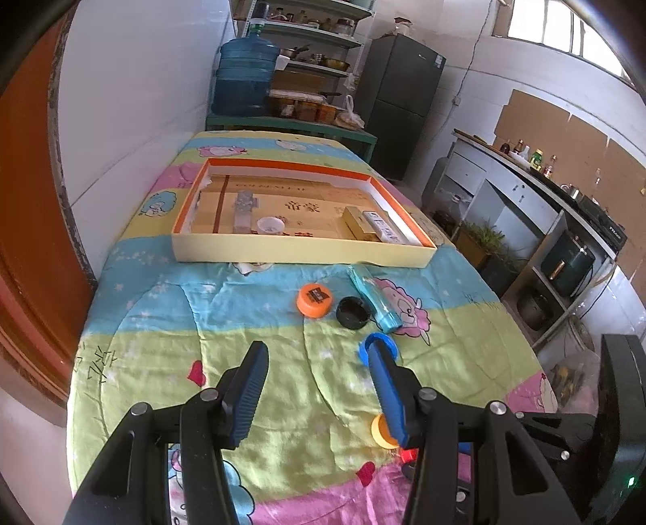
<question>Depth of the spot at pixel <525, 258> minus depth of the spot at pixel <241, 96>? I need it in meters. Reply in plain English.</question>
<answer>0.275 m more distance.</answer>
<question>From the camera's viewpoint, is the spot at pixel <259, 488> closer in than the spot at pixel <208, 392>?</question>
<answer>no</answer>
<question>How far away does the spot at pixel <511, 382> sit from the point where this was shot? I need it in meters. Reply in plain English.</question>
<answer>Close to 0.197 m.</answer>
